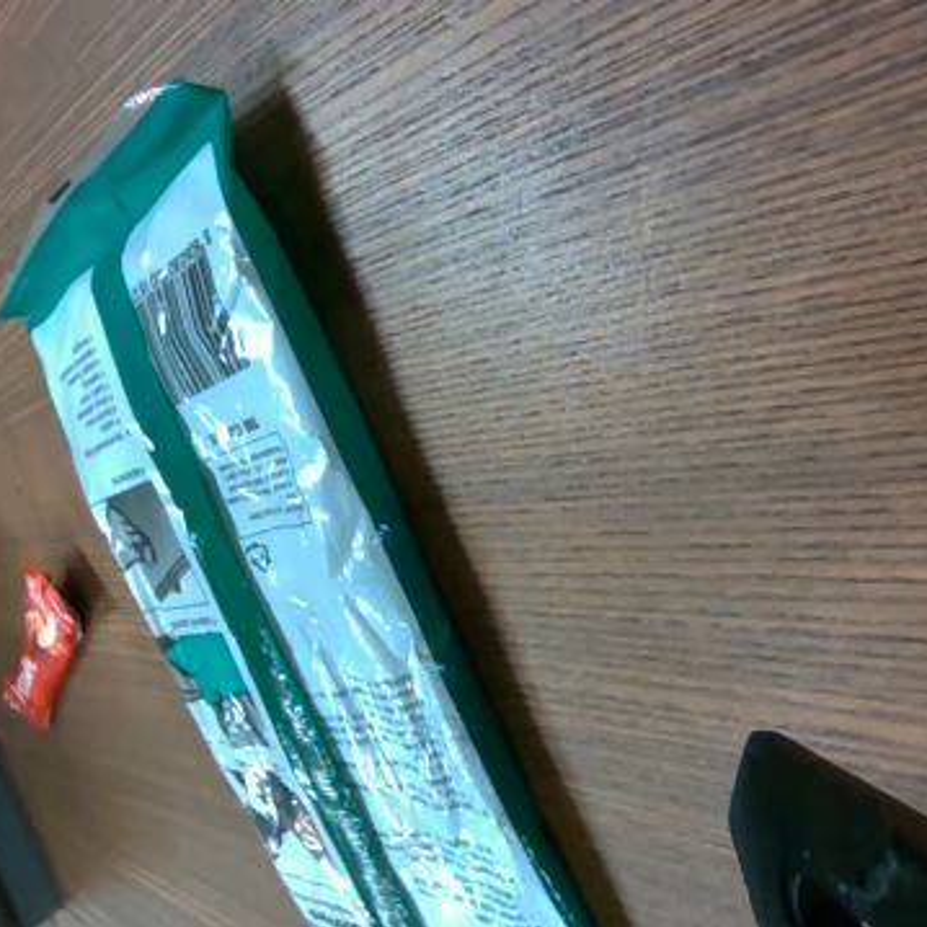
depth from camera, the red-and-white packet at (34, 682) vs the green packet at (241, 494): farther
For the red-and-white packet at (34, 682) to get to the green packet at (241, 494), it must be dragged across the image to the right.
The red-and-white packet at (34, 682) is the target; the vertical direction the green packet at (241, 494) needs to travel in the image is down.
